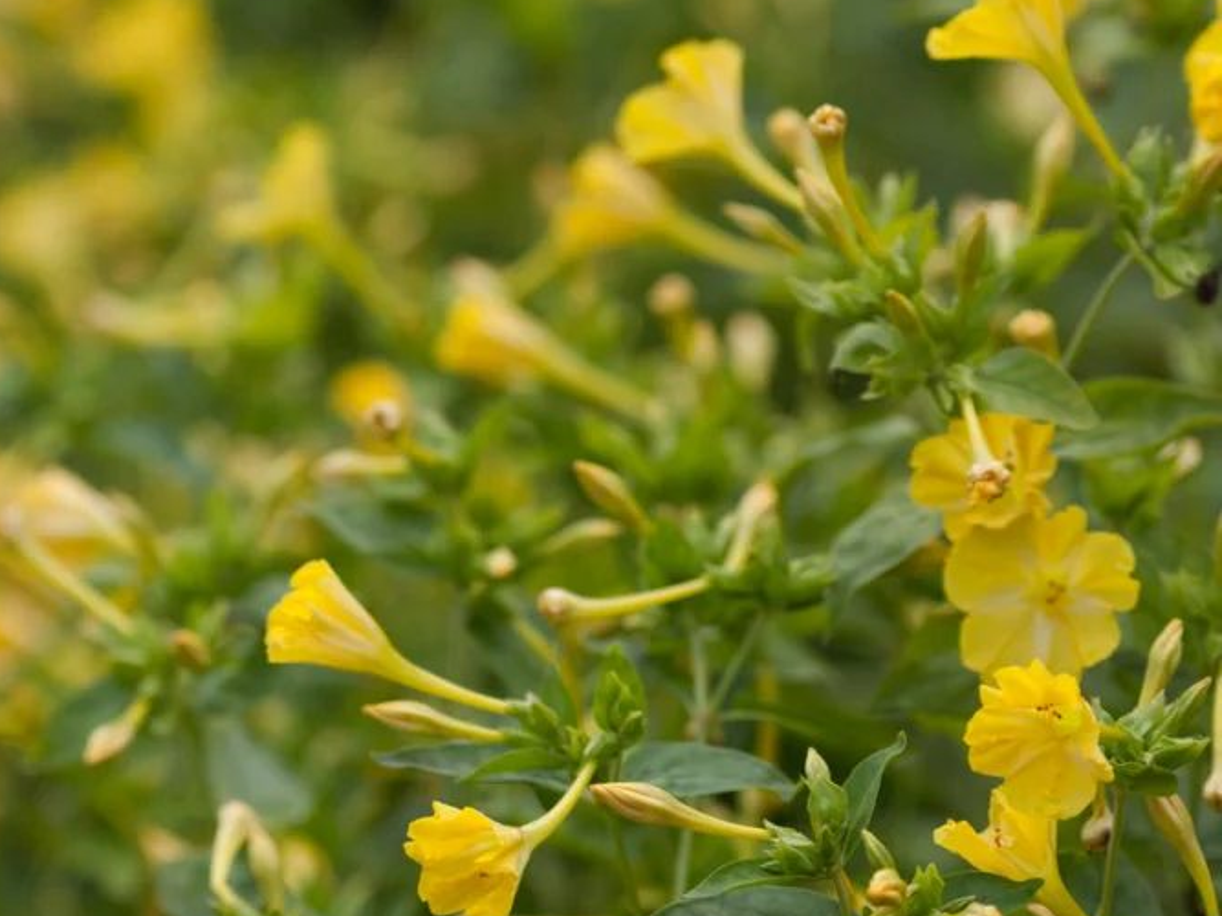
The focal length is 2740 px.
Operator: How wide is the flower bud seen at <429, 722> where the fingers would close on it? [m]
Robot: 0.004 metres
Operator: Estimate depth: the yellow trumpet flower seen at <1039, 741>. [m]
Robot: 0.435 metres
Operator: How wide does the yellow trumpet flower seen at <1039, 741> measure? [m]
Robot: 0.025 metres
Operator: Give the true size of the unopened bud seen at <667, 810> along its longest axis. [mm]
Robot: 30 millimetres
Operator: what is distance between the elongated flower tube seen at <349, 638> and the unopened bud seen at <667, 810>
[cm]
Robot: 7.0 centimetres
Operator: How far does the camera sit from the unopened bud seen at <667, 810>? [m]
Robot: 0.452 metres
